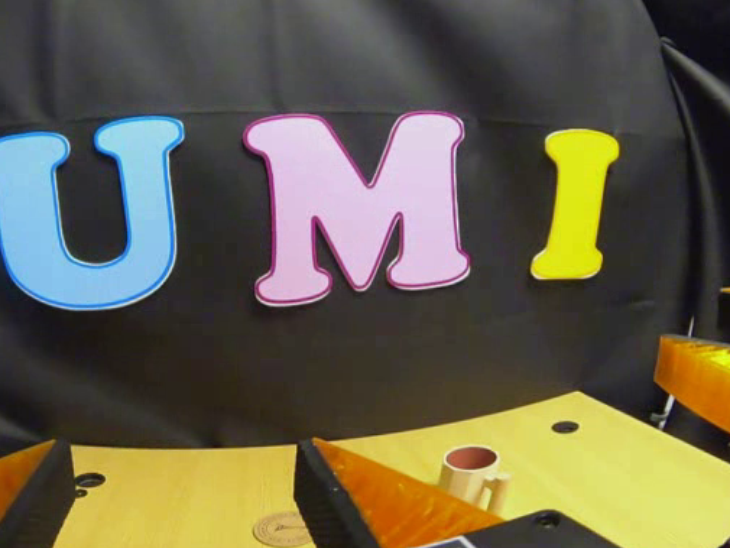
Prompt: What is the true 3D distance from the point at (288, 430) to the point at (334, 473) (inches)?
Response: 27.4 inches.

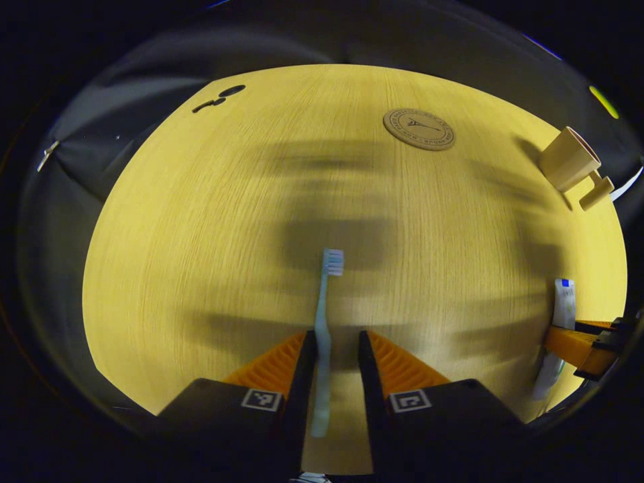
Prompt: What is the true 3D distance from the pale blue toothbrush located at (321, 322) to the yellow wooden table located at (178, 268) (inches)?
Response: 5.3 inches.

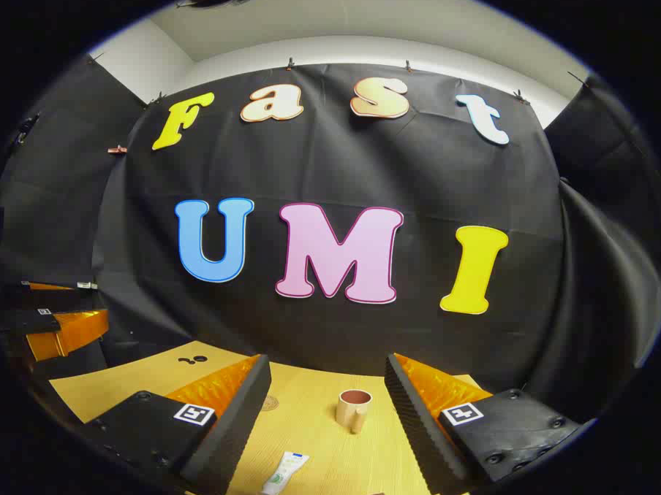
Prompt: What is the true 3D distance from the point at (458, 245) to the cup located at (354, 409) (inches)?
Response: 22.6 inches.

